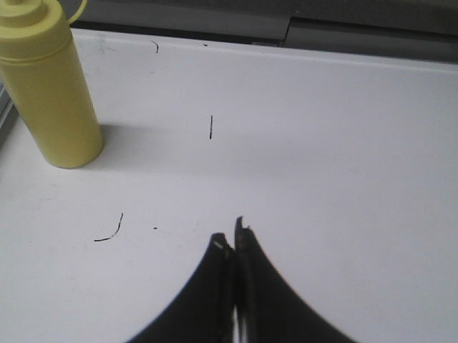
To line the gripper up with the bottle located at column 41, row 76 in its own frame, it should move 15 cm left and 4 cm up.
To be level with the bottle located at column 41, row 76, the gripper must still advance 18 cm.
